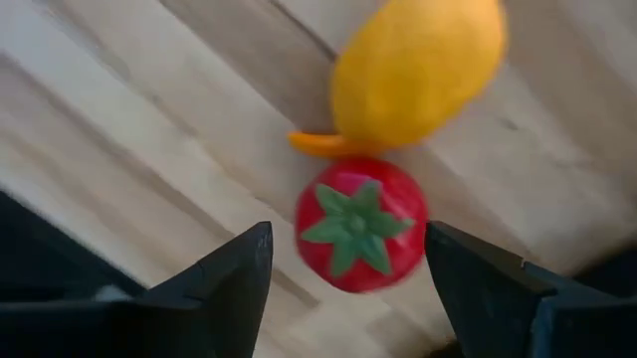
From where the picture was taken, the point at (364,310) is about 23.8 cm away.
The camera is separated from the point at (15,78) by 18.8 cm.
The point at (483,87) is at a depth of 12.3 cm.
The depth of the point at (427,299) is 22.8 cm.
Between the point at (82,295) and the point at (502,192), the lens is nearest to the point at (502,192).
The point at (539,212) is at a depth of 19.0 cm.
